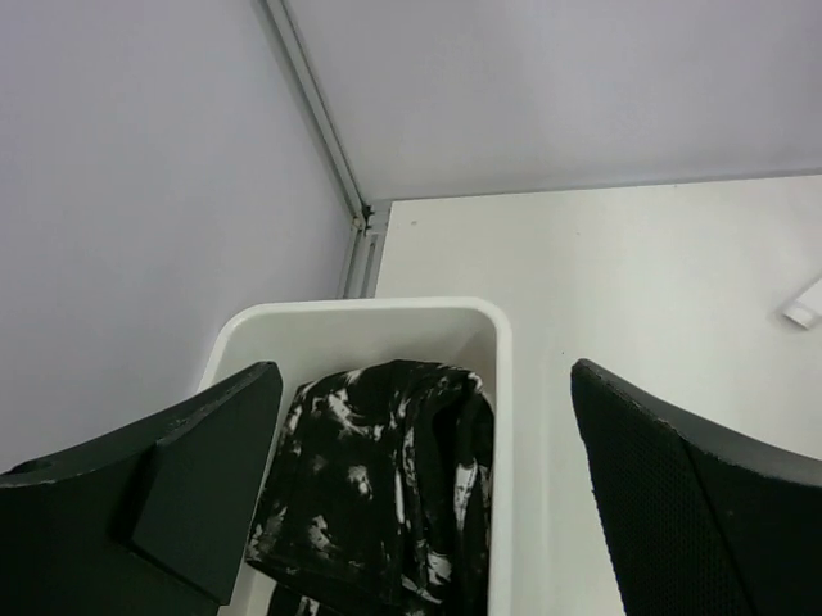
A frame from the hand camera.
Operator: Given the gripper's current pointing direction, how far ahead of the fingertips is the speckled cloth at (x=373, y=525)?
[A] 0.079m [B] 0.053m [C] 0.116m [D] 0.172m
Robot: B
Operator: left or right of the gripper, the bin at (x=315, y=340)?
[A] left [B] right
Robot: A
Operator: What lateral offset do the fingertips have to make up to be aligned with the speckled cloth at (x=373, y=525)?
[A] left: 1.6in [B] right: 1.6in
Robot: A
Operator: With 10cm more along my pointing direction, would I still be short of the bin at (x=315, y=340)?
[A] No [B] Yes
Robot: B
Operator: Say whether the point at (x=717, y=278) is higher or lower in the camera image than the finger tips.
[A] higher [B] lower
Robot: A
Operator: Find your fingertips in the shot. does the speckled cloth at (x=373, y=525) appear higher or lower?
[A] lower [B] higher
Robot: A
